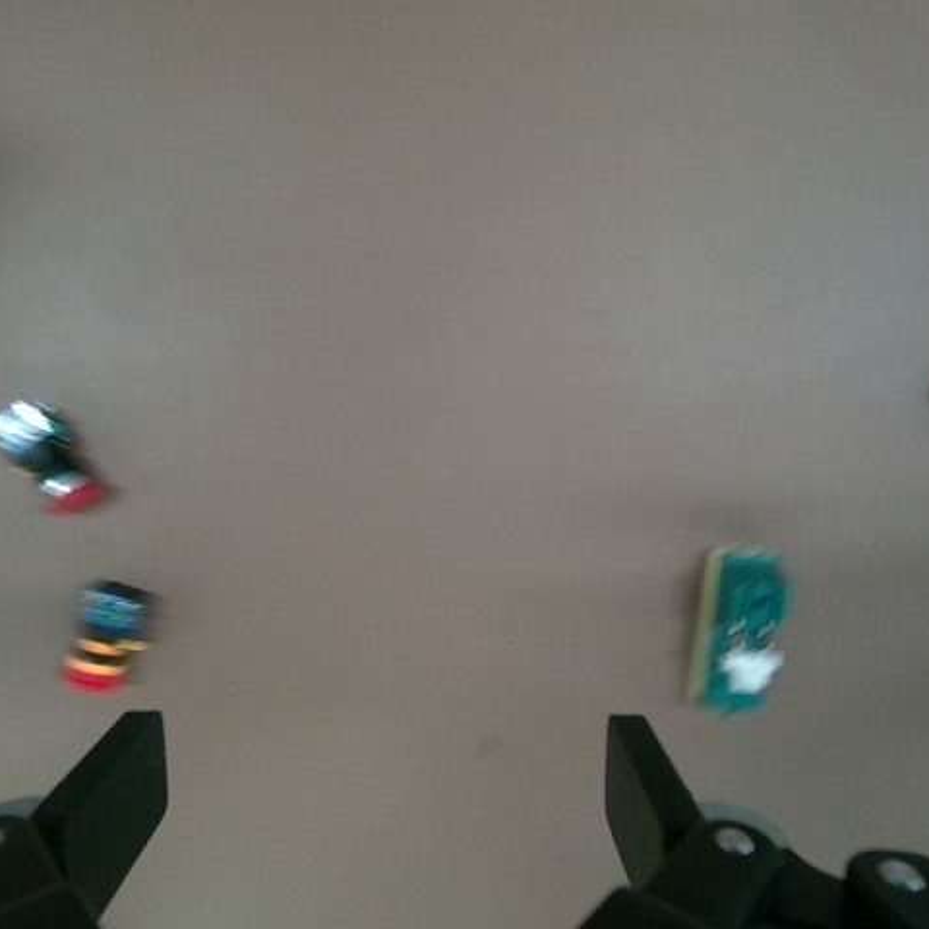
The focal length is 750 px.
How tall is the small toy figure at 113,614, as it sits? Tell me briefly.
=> It stands 3.1 centimetres high.
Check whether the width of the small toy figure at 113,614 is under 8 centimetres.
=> yes
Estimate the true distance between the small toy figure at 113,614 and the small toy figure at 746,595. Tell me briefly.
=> Around 45.9 centimetres, point to point.
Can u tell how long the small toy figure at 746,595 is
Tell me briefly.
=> Roughly 12.3 centimetres at its longest.
